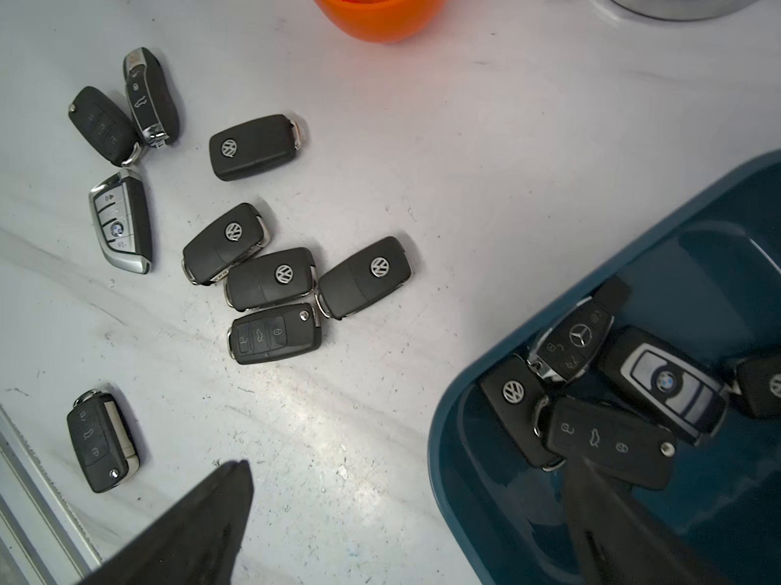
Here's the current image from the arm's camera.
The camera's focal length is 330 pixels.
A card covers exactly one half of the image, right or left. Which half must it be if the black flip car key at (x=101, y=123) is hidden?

left

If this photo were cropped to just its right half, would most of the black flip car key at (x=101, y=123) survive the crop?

no

